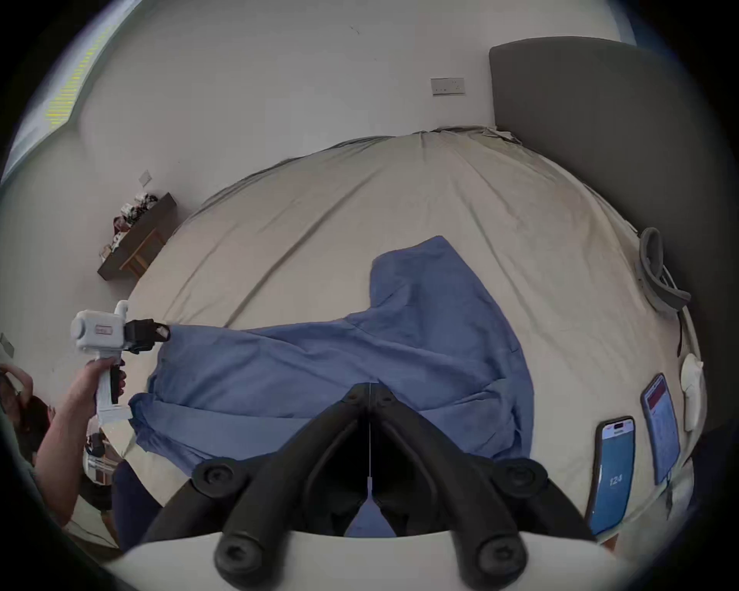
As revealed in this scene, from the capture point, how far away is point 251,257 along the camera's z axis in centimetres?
45.9

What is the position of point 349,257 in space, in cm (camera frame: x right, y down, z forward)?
(-3.5, -6.6, 37.4)

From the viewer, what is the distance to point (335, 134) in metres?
0.98

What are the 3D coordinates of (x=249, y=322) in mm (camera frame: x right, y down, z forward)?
(-201, 44, 331)

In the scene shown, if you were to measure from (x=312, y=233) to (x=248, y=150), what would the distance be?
1.10 m

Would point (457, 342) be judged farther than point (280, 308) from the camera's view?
No

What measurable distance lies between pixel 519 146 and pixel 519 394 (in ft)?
3.20

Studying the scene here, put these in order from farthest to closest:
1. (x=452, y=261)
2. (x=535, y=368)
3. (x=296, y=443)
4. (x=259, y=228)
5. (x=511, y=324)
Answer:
(x=259, y=228) → (x=452, y=261) → (x=511, y=324) → (x=535, y=368) → (x=296, y=443)

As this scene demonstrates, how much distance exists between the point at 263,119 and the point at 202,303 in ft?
3.68

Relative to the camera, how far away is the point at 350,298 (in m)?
0.32

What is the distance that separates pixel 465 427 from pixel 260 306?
0.35m

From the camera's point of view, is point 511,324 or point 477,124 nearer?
point 511,324

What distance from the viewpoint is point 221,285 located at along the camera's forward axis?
0.42 metres

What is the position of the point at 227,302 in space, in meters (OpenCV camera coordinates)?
(-0.283, 0.012, 0.379)

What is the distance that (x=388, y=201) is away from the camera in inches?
18.66

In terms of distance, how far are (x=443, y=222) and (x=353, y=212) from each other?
0.662 feet

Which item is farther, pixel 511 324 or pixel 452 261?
pixel 452 261

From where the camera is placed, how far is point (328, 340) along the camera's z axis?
27.4 centimetres

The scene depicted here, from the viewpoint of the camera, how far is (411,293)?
29.1 cm

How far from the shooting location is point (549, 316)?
0.729ft

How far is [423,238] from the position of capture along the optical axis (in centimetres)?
36.5

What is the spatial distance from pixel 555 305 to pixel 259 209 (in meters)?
0.82

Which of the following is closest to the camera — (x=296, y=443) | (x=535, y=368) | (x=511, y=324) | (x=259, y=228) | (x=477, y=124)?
(x=296, y=443)
